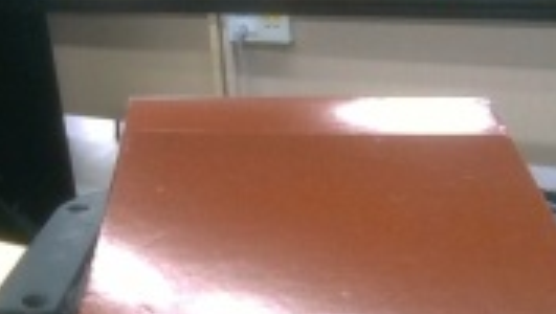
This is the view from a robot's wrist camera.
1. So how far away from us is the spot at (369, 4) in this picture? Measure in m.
1.13
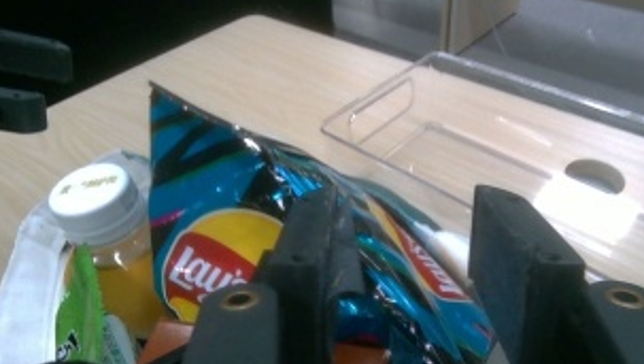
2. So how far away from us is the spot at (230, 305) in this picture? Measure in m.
0.07
